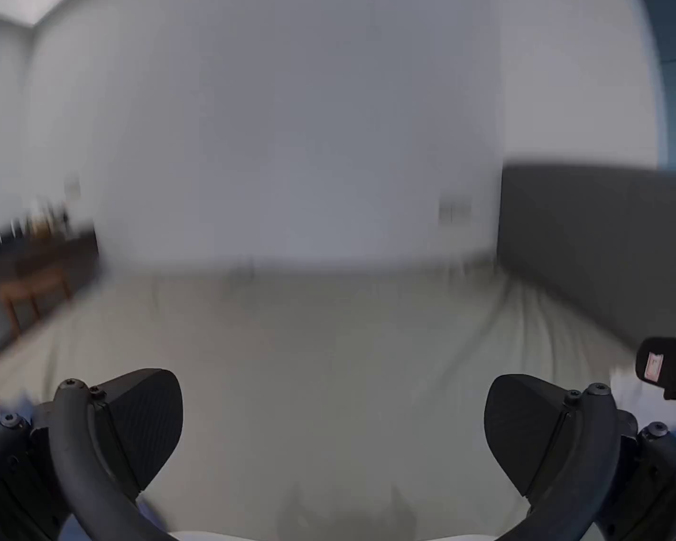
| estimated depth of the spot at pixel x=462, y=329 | 76 centimeters |
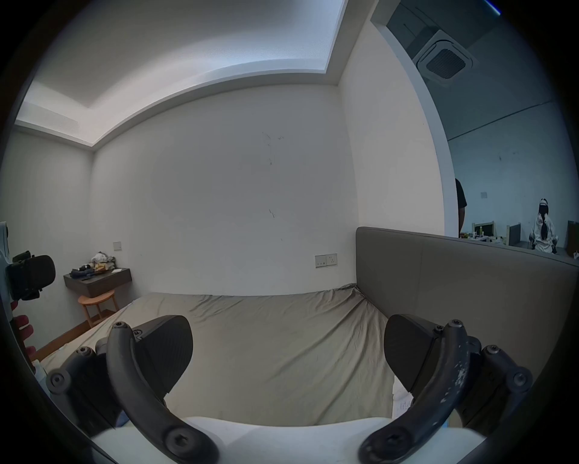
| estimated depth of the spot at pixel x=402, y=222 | 76 centimeters |
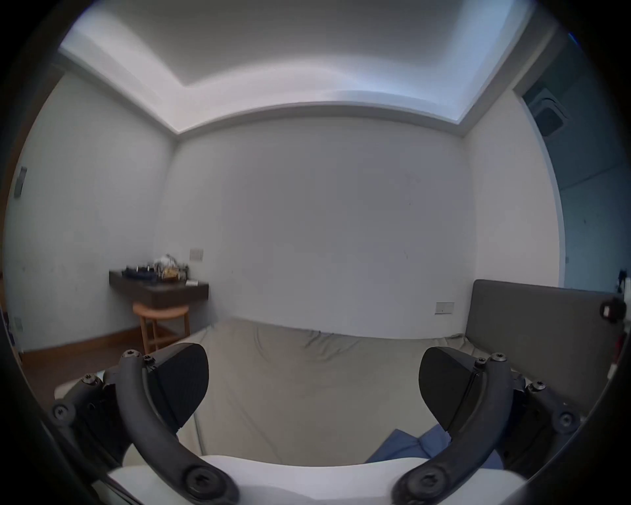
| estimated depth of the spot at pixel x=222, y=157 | 155 centimeters |
